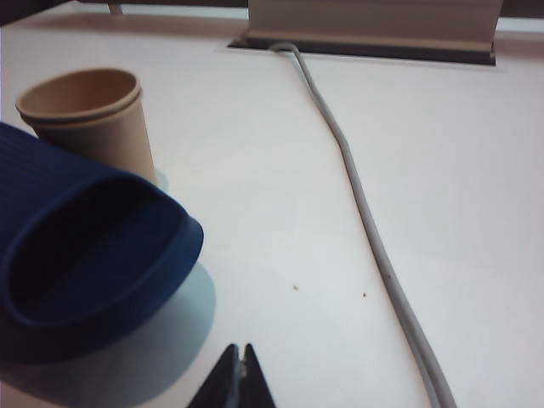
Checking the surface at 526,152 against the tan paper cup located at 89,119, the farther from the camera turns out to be the surface at 526,152.
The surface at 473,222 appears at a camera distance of 278 millimetres.
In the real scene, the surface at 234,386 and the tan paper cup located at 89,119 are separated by 191 millimetres, point to point.
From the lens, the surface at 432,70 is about 484 millimetres away.
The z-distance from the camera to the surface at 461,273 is 244 millimetres.
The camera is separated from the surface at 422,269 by 248 millimetres.
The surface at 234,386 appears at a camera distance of 88 millimetres.
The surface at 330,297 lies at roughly 237 millimetres from the camera.
